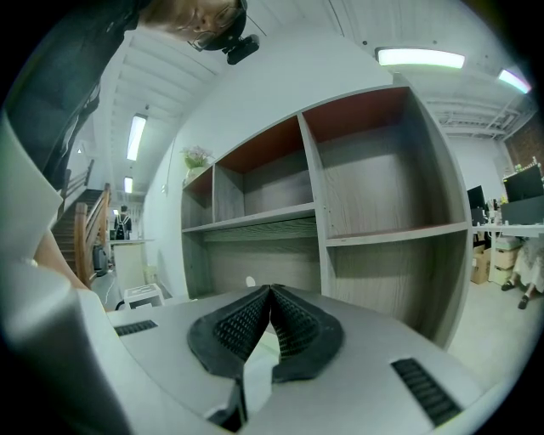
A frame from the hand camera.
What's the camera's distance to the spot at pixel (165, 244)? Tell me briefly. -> 1.222 meters.
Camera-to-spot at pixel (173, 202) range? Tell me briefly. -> 1.070 meters.
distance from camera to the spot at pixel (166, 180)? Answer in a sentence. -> Its depth is about 1.358 meters.
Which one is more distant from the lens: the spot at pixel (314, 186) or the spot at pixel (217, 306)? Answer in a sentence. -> The spot at pixel (314, 186) is farther.
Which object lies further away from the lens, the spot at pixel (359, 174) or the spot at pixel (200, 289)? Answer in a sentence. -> The spot at pixel (200, 289) is farther.
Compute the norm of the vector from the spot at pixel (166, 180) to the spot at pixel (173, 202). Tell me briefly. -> Estimated: 0.619 meters.
